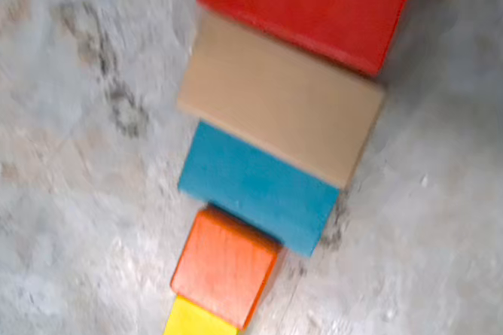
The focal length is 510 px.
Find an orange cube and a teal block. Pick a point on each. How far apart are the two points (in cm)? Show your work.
Orange cube: at (228, 258), depth ≈ 16.6 cm
Teal block: at (233, 177), depth ≈ 16.2 cm
Offset across the image ≈ 2.5 cm
Depth offset = 16.6 − 16.2 = 0.4 cm
Total distance = √(offset across the image² + depth offset²) = √(2.5² + 0.4²) = 2.5 cm
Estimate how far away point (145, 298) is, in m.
0.20
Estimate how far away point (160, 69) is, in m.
0.19
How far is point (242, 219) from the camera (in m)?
0.17
